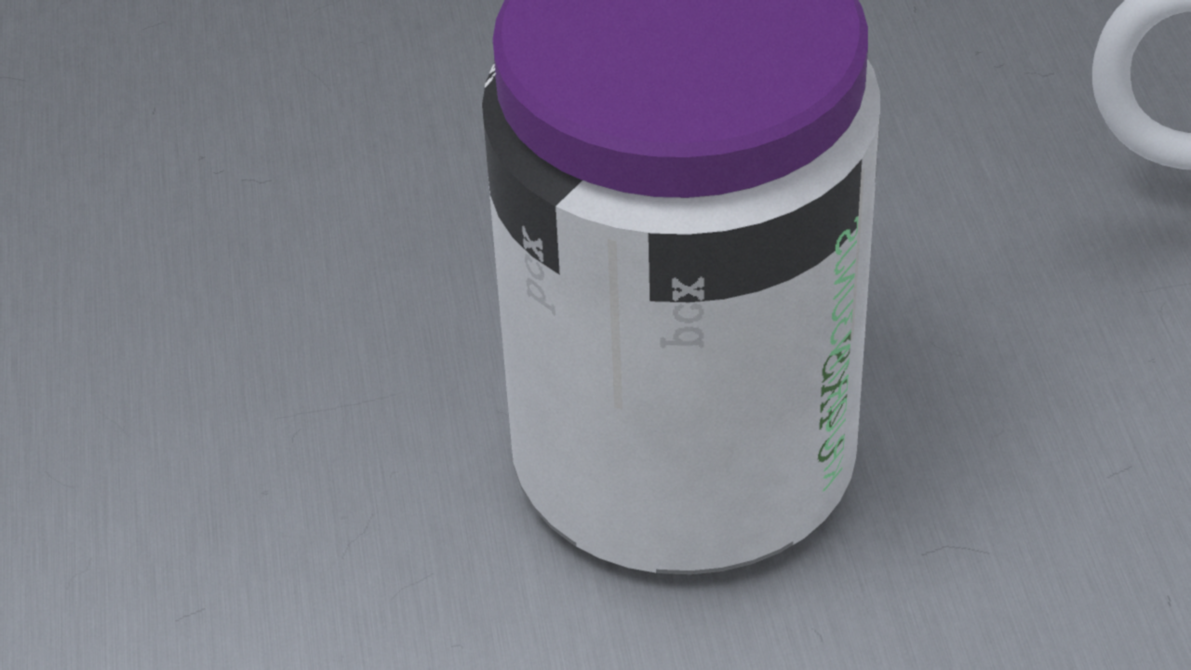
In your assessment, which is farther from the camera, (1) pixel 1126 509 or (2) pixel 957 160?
(2) pixel 957 160

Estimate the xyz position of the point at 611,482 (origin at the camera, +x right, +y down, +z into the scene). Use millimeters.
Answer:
(4, 34, 551)

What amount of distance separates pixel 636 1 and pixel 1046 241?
0.190 meters

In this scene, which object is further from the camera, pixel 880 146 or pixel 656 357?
pixel 880 146

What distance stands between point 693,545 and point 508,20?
5.34 inches

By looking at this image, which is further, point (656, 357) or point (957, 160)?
point (957, 160)

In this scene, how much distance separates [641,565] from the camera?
570 millimetres

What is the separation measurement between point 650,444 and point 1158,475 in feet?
0.463

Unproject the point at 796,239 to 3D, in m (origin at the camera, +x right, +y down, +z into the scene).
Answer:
(0.042, -0.020, 0.500)

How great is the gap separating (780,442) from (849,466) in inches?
1.73

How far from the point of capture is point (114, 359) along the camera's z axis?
0.635m

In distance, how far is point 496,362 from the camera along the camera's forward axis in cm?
62.9

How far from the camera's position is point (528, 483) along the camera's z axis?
0.582 metres

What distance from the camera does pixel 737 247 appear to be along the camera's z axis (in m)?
0.494

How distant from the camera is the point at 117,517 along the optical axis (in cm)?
59.6

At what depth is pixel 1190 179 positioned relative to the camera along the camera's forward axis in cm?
67.1

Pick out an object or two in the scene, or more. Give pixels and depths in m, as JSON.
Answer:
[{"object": "jar", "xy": [682, 267], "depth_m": 0.496}]

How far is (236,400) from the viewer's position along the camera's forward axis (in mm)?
623
